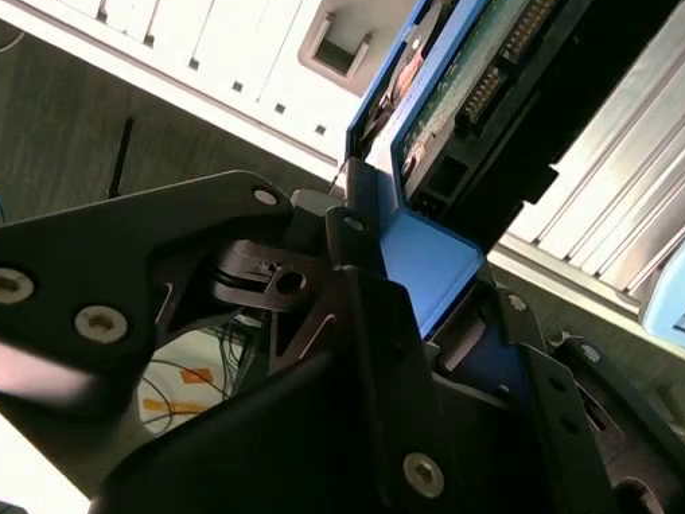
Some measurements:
Prompt: Where along the depth axis is the surface at (571,27), counting from the camera?
Response: approximately 10.3 cm

Prompt: From this vantage point, how far off is the surface at (90,443)?
Response: approximately 6.8 cm

Prompt: How far is the surface at (265,444) from me, looking through this camera?
Response: approximately 6.8 cm

Prompt: How far does the camera sit from the surface at (46,324)?
Response: approximately 6.6 cm

Prompt: What's the z-distance of the surface at (175,34) from the camera?
Response: approximately 44.5 cm

